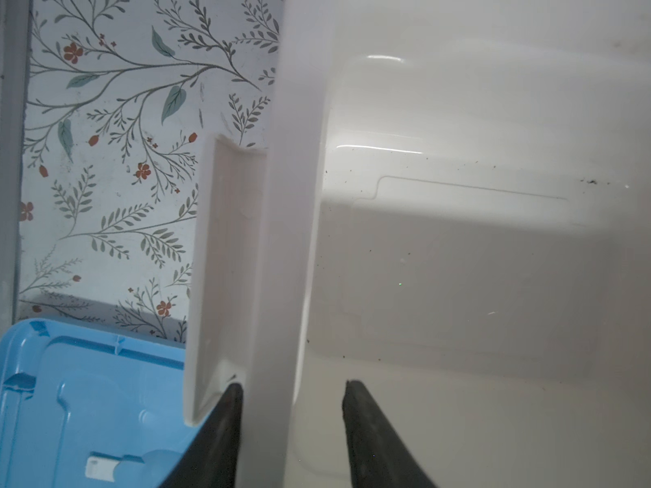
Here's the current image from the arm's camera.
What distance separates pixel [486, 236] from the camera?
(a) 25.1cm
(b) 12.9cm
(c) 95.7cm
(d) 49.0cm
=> (a) 25.1cm
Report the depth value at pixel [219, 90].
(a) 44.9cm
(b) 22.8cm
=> (b) 22.8cm
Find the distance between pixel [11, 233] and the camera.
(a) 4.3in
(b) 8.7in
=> (b) 8.7in
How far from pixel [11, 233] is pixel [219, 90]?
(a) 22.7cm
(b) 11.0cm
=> (a) 22.7cm
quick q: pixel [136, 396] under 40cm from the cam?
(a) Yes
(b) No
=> (a) Yes
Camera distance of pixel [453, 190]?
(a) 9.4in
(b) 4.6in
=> (a) 9.4in
